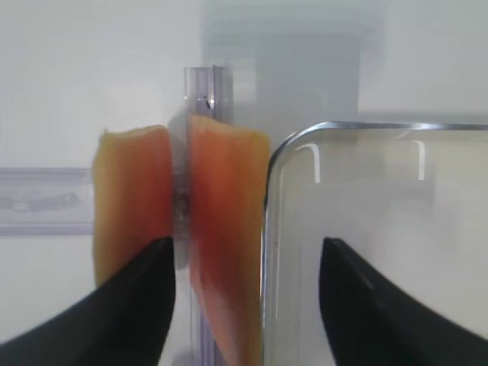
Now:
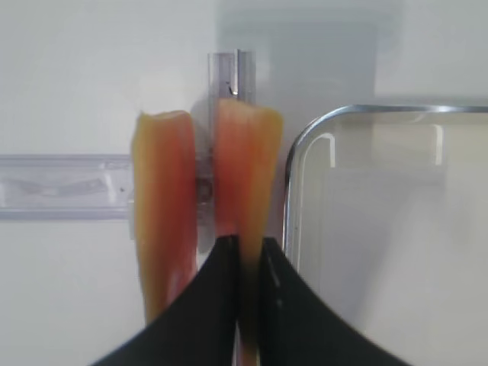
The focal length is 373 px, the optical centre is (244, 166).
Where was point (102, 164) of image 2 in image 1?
[75, 178]
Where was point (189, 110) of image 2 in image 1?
[166, 124]
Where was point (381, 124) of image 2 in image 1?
[363, 140]
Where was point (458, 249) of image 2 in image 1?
[441, 266]
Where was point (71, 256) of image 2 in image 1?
[43, 273]
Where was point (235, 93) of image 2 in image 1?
[212, 108]
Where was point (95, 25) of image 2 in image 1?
[68, 35]
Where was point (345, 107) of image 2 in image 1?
[323, 124]
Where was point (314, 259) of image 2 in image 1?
[295, 276]
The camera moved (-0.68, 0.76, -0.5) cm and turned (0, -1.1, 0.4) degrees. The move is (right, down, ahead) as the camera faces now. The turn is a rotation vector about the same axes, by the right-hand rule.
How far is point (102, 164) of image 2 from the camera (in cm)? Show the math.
In image 1: (75, 178)
Lens distortion: small
Corrected for the turn = (75, 178) rotated by (0, 1.1, -0.4) degrees = (84, 179)
Parallax in x = 84 − 102 = -18 px
Pixels from centre = 84 − 244 = -160 px
Depth = (focal length × move right − pixels from centre × move ahead) ÷ parallax = (373 × (-0.68) − (-160) × (-0.5)) ÷ (-18) = (-253.64 − 80) ÷ (-18) = -333.64 ÷ (-18) = 18.5 cm
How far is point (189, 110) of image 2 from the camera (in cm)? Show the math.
In image 1: (166, 124)
Lens distortion: small
Corrected for the turn = (166, 124) rotated by (0, 1.1, -0.4) degrees = (173, 125)
Parallax in x = 173 − 189 = -16 px
Pixels from centre = 173 − 244 = -71 px
Depth = (focal length × move right − pixels from centre × move ahead) ÷ parallax = (373 × (-0.68) − (-71) × (-0.5)) ÷ (-16) = (-253.64 − 35.5) ÷ (-16) = -289.14 ÷ (-16) = 18.1 cm
